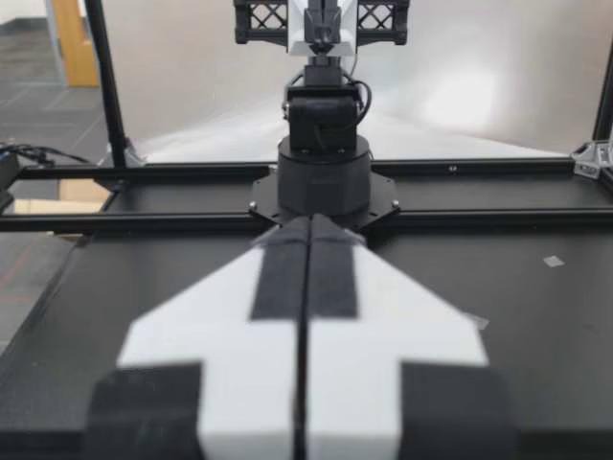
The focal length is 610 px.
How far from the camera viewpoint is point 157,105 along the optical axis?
100.8 cm

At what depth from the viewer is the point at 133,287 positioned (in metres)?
0.705

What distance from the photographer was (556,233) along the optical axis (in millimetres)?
801

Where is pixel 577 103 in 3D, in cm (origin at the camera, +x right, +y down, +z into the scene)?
(46.5, -23.0, 103.5)

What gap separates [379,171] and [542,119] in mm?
312

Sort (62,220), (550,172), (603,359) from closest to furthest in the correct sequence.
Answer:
(603,359) → (62,220) → (550,172)

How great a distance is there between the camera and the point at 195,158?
3.406ft

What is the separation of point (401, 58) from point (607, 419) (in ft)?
2.287

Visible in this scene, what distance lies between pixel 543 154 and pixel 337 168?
48.4 cm

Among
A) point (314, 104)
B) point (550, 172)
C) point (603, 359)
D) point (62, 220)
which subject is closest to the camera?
point (603, 359)

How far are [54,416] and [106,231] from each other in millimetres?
346

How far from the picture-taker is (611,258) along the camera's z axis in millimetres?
741

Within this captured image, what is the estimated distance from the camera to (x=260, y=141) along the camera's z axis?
104.8 centimetres

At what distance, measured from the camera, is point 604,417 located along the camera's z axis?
0.513m

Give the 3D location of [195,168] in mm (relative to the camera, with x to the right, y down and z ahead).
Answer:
(-174, -115, 988)

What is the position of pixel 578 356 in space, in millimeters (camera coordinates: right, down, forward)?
(262, 112, 581)

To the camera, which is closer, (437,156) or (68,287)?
(68,287)

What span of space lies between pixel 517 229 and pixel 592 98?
0.374m

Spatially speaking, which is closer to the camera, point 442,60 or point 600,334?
point 600,334

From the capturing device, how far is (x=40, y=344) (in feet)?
2.008

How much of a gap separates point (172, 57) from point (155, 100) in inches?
3.02

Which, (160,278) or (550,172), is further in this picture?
(550,172)

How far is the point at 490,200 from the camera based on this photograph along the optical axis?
2.918 feet
